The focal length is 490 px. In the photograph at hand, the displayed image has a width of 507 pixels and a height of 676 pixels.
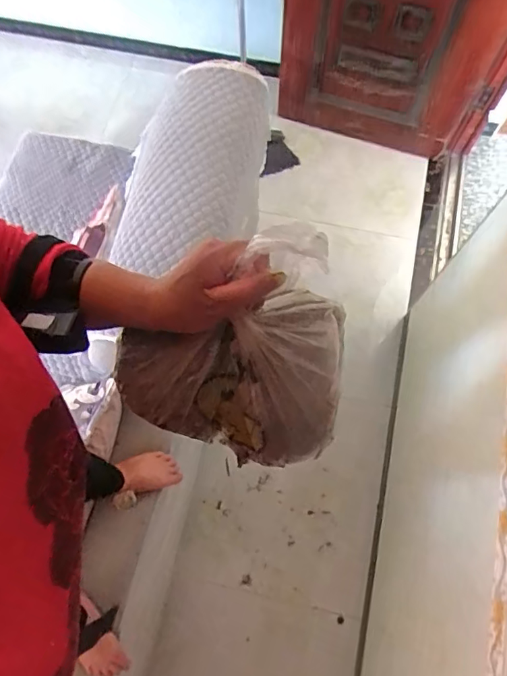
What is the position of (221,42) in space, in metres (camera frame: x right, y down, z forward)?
(-0.146, -1.346, 2.249)

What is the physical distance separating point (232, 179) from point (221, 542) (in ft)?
4.563

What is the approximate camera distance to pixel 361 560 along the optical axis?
1862mm

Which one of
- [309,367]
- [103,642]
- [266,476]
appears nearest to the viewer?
[309,367]

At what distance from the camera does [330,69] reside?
210.9cm

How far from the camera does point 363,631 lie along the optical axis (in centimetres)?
158.5

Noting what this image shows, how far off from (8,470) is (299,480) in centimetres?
182.8

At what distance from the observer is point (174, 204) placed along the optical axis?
1246 millimetres

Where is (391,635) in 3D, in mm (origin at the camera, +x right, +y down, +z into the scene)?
(411, 887, 1468)

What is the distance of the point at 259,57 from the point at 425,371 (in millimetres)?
1590

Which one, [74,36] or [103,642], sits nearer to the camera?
[103,642]

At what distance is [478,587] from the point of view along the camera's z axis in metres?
1.329

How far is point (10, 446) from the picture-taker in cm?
28.1

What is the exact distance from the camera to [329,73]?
213.7 cm

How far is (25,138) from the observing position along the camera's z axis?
6.185 feet

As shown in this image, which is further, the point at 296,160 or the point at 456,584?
the point at 296,160

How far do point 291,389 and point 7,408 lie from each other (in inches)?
7.98

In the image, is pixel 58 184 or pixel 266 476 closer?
pixel 58 184

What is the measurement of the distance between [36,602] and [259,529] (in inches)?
71.99

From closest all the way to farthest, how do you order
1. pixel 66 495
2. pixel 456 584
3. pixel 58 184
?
pixel 66 495 < pixel 456 584 < pixel 58 184

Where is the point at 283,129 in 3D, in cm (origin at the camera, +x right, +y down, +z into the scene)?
(14.5, -100.7, 238.6)

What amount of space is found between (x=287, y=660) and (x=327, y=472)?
69.1 centimetres

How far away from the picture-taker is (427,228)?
229.4 centimetres
